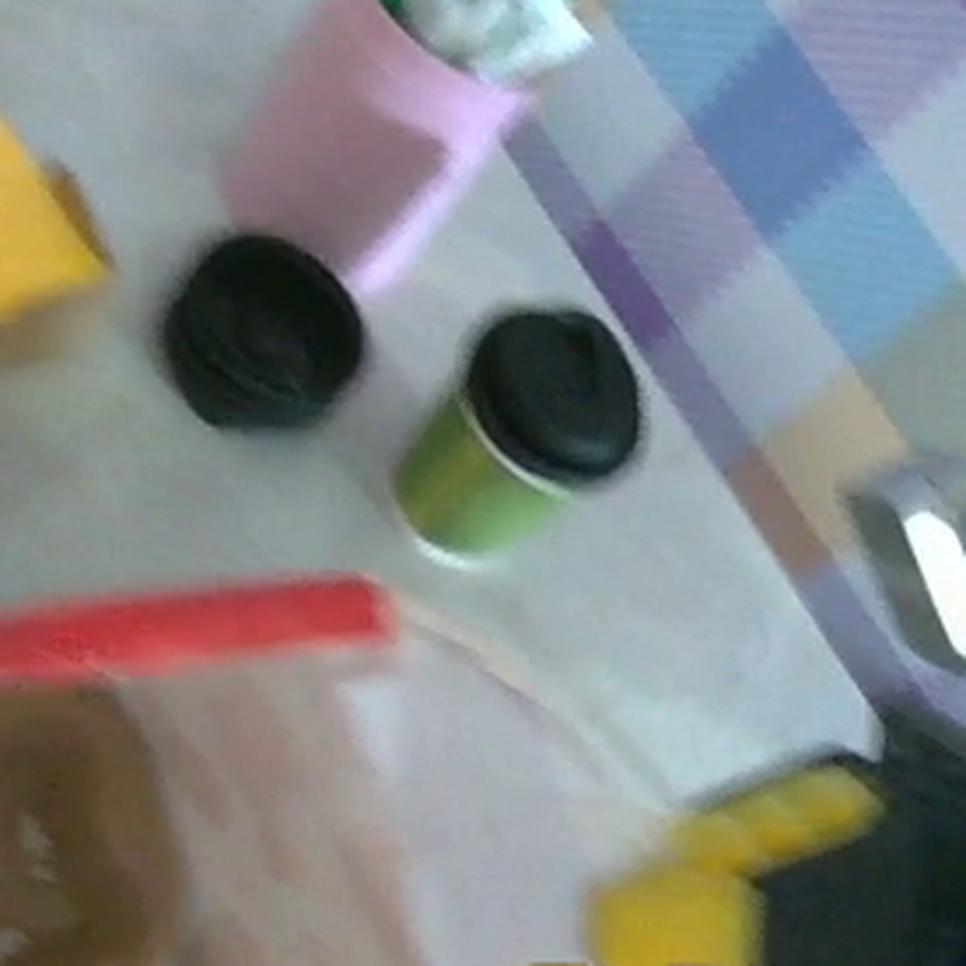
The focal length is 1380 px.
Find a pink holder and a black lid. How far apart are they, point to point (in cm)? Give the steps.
Pink holder: at (369, 138), depth ≈ 61.7 cm
Black lid: at (554, 400), depth ≈ 57.4 cm
Offset in the image plane ≈ 14.9 cm
Depth offset = 61.7 − 57.4 = 4.3 cm
Straight-line distance = √(offset in the image plane² + depth offset²) = √(14.9² + 4.3²) = 15.5 cm
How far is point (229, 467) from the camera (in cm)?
61.2
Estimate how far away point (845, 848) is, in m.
0.262
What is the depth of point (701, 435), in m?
0.882
